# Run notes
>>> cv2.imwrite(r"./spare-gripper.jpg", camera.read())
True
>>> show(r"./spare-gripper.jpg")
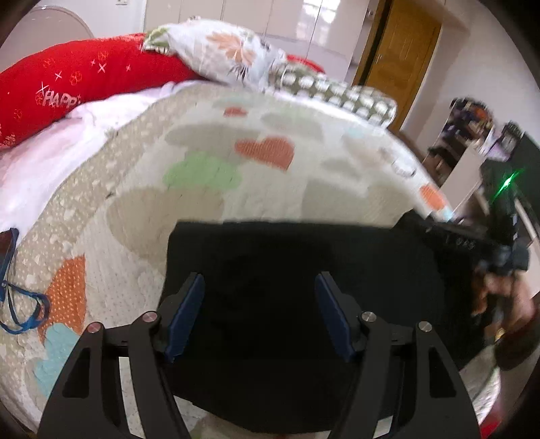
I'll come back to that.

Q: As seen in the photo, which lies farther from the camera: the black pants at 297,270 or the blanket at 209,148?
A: Looks like the blanket.
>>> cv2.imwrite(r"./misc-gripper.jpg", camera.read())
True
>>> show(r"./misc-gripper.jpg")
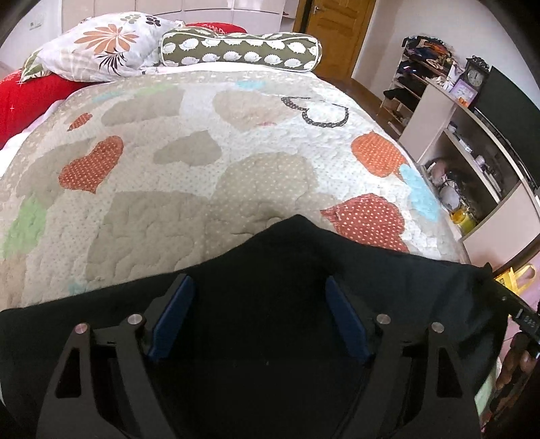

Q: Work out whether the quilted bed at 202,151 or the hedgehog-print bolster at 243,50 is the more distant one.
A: The hedgehog-print bolster, by depth.
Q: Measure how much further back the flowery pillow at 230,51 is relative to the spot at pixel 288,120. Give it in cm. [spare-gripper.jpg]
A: The flowery pillow at 230,51 is farther by 7.4 cm.
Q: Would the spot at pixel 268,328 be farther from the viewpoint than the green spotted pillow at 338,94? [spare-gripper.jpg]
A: No
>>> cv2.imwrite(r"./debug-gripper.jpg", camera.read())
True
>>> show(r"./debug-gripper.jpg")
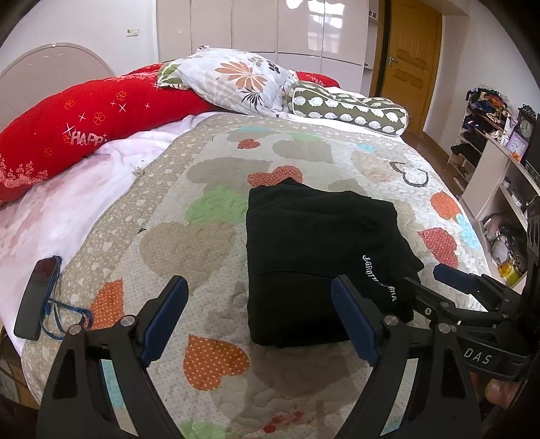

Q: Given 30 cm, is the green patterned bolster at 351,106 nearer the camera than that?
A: No
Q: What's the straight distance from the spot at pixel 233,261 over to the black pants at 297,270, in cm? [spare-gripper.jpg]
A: Looks like 5.0 cm.
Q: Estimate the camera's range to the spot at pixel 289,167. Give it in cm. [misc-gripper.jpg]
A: Approximately 18.2 cm.
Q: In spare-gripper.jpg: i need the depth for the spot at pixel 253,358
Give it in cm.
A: I'd estimate 10.9 cm.
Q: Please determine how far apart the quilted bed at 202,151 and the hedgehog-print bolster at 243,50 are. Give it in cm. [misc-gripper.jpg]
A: Around 37.5 cm.
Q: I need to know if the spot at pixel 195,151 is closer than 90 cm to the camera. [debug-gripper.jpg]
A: Yes
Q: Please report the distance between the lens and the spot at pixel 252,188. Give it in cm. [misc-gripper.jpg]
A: It's 16.5 cm away.
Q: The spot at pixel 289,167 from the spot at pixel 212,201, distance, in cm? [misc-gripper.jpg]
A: Best guess: 7.7 cm.
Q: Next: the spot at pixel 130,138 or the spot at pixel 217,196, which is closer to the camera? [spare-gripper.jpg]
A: The spot at pixel 217,196 is closer.
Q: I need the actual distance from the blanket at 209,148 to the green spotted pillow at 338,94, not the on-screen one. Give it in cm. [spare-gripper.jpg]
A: Roughly 47.4 cm in a straight line.
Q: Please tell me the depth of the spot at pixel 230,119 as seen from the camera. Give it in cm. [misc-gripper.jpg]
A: Its depth is about 22.7 cm.
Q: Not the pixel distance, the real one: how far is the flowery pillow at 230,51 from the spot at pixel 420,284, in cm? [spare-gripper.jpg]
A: About 67.3 cm apart.
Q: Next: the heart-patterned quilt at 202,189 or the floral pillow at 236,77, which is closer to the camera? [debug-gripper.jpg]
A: The heart-patterned quilt is closer.
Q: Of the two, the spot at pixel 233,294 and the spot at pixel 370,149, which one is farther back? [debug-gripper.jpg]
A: That's the spot at pixel 370,149.
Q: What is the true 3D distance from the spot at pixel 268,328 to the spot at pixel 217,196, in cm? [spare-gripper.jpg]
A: Straight line: 14.3 cm.
